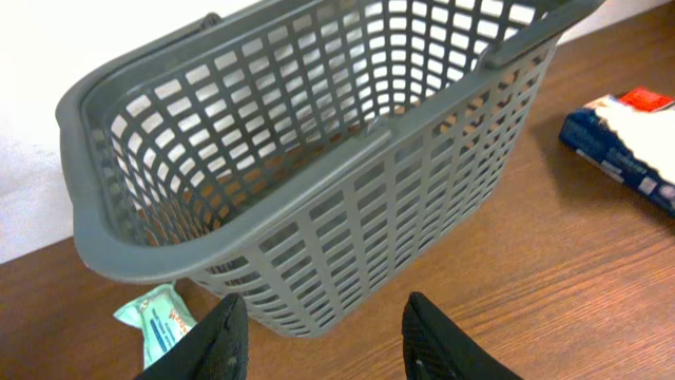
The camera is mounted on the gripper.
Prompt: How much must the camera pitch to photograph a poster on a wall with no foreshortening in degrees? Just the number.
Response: 47

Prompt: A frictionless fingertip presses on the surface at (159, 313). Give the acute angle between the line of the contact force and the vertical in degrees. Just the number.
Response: 4

